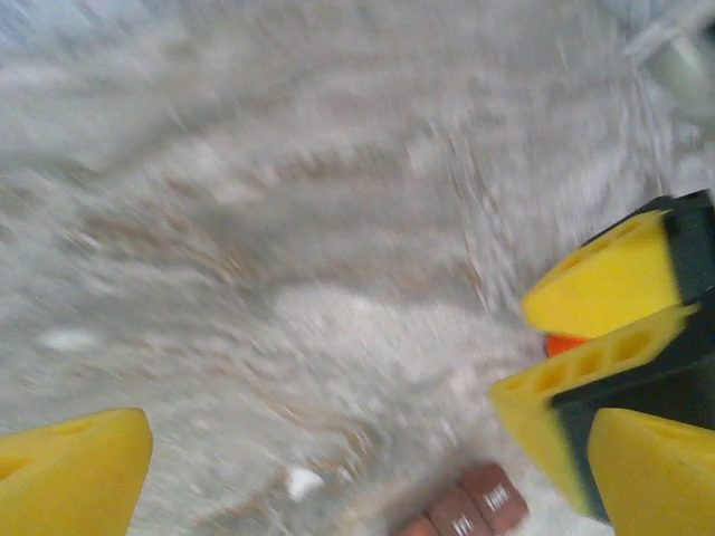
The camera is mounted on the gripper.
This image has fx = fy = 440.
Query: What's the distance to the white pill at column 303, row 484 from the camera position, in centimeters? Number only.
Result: 27.9
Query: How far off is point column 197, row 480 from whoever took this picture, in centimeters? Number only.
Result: 26.9
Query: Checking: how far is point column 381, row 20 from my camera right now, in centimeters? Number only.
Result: 47.6
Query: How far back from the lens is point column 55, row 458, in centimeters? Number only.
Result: 6.6
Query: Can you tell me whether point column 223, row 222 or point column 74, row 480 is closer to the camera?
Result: point column 74, row 480
